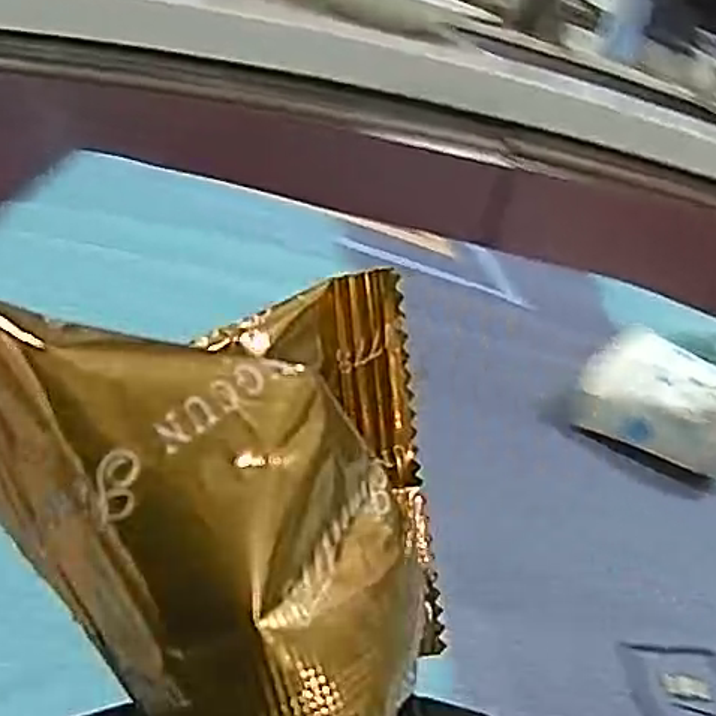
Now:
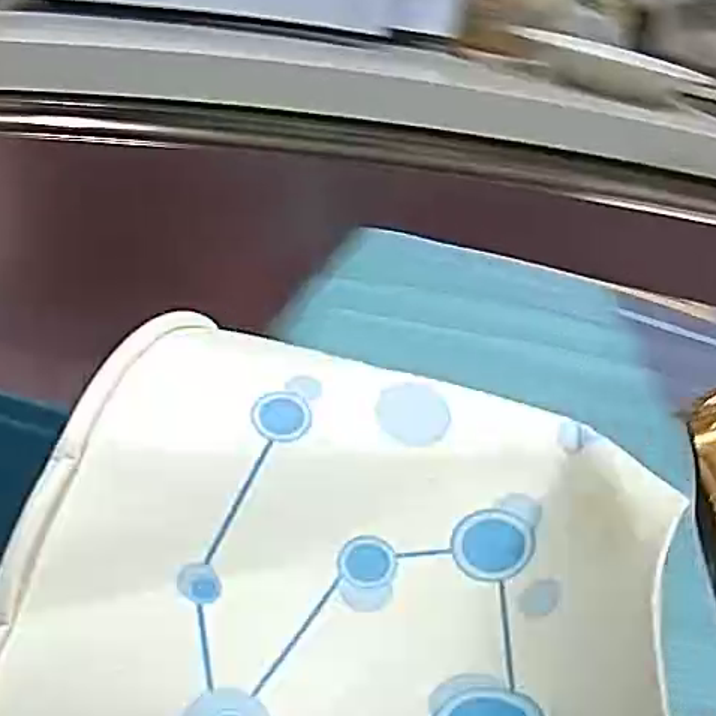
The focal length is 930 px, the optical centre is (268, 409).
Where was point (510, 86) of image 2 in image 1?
[272, 13]
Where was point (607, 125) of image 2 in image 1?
[373, 55]
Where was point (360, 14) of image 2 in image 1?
out of view
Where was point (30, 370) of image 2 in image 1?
out of view
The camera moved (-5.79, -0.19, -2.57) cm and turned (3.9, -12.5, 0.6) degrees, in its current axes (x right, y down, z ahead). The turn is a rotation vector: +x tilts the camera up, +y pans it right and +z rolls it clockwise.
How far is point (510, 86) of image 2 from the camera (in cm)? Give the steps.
Same point in image 1: (272, 13)
Lens distortion: too large to triangulate
Depth by eye ≈ 76.0 cm
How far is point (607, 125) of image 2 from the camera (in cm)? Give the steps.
Same point in image 1: (373, 55)
Lens distortion: too large to triangulate
Depth by eye ≈ 74.4 cm
